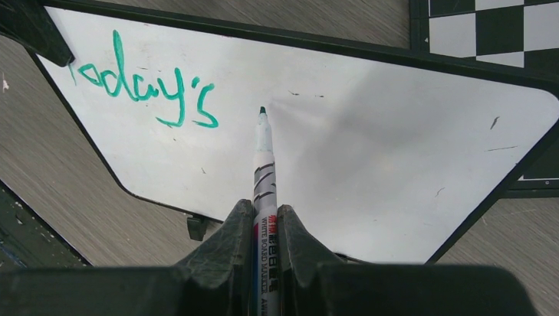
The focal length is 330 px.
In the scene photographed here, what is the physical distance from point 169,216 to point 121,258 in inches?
3.16

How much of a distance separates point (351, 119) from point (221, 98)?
74 mm

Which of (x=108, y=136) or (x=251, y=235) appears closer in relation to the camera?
(x=251, y=235)

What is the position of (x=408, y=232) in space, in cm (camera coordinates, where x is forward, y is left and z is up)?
(23.6, -9.2, -5.3)

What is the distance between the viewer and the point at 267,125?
16.3cm

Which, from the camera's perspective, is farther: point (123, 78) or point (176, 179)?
point (176, 179)

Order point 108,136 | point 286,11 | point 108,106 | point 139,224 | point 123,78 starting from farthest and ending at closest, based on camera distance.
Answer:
point 139,224, point 286,11, point 108,136, point 108,106, point 123,78

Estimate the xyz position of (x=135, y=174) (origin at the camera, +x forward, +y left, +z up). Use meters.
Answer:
(0.300, 0.132, -0.016)

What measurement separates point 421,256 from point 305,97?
16.8 cm

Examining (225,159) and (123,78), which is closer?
(123,78)

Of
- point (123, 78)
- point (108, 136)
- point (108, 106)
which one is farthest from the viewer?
point (108, 136)

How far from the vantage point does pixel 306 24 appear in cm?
32.6

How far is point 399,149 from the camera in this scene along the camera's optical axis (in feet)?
0.599

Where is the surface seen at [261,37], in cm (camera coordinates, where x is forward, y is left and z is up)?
(15.4, 0.8, 5.6)

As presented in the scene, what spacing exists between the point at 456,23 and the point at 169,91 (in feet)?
0.797

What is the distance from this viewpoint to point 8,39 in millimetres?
385

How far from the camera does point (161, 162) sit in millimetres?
268

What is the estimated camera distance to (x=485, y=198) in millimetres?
192

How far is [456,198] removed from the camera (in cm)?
19.9

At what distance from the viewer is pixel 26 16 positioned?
17.7 centimetres

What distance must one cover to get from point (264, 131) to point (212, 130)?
68 mm

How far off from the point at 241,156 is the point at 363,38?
177 millimetres

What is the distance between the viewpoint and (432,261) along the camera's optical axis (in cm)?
25.7
